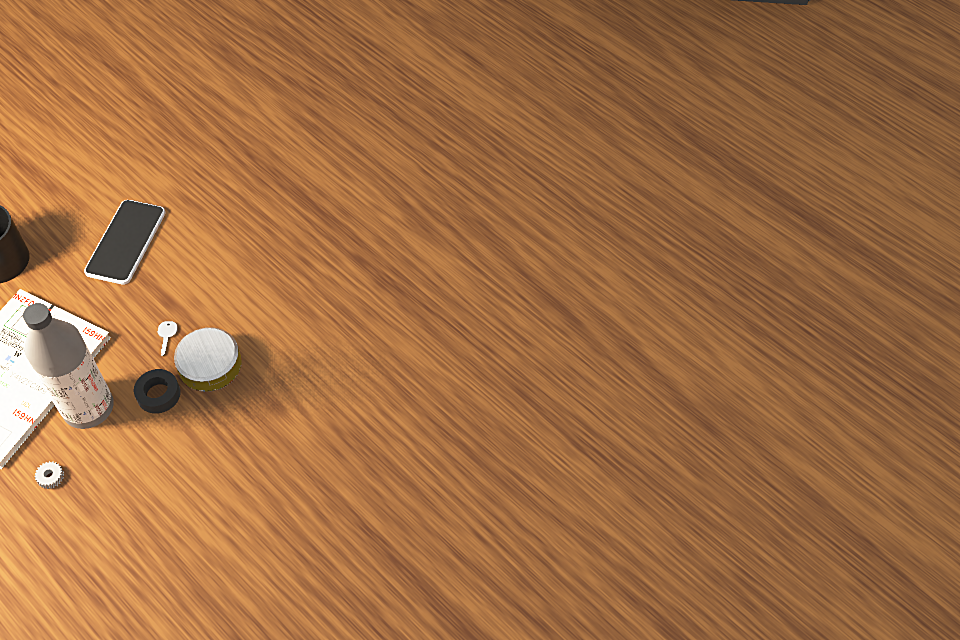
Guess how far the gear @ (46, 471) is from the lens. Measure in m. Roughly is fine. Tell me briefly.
About 1.5 m from the camera.
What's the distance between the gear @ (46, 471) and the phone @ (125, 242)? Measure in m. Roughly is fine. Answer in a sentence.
They're about 0.4 m apart.
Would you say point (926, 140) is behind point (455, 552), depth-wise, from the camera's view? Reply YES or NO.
YES
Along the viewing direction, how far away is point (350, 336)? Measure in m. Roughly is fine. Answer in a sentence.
It's roughly 1.6 m from the lens.
